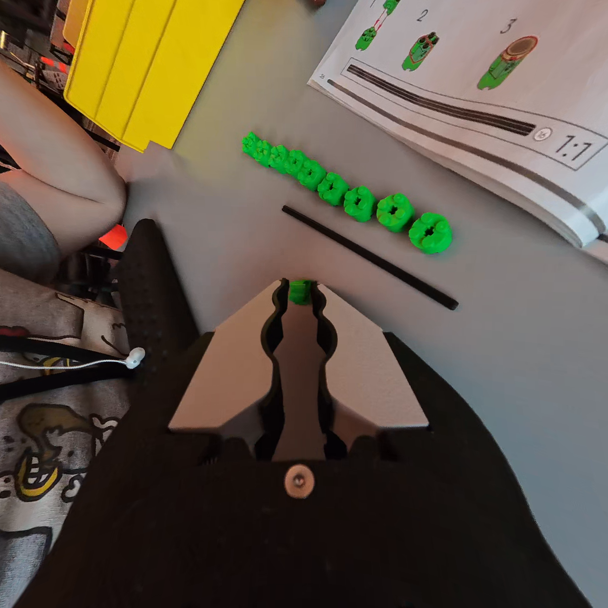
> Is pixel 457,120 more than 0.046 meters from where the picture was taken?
yes
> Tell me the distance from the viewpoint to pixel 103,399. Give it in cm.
23.5 centimeters
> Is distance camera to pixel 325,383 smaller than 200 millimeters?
yes
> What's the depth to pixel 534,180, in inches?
3.4 inches
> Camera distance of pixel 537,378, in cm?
9.2 centimeters
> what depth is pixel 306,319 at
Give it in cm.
16.0 centimeters
